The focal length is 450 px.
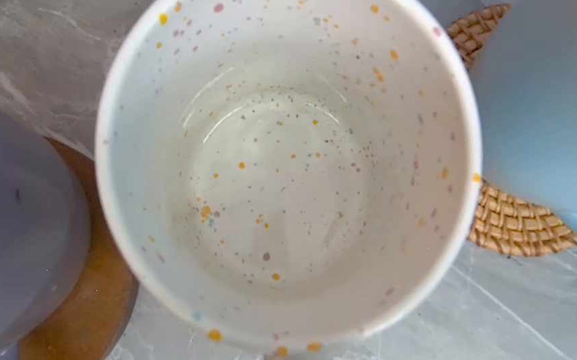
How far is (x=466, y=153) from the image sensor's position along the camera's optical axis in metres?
0.109

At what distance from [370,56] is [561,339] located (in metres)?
0.152

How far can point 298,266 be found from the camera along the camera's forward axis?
0.188 metres

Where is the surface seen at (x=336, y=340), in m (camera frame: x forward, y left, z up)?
(0.101, -0.010, -0.033)

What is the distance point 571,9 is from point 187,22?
0.304ft

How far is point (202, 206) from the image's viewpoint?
192mm

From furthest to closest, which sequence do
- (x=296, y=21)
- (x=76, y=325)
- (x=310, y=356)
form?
(x=76, y=325)
(x=296, y=21)
(x=310, y=356)

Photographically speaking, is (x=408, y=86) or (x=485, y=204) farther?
(x=485, y=204)

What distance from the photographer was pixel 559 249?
20.3 cm

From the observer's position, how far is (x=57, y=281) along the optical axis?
159mm

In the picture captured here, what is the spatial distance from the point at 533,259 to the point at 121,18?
0.215 metres

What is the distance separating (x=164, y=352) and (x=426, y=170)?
0.134m

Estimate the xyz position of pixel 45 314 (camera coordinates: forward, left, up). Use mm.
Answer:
(162, 89, -46)

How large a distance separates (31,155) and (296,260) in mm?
104

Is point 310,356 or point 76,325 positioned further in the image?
point 76,325

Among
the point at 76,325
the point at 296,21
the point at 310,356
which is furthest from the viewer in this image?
the point at 76,325

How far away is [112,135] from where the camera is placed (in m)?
0.105

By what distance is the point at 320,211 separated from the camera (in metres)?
0.192

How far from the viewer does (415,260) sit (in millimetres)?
116

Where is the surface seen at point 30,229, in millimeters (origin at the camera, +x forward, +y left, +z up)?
(129, 75, -13)

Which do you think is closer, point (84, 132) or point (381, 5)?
point (381, 5)

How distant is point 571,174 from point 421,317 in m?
0.093

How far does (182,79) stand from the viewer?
5.41 inches
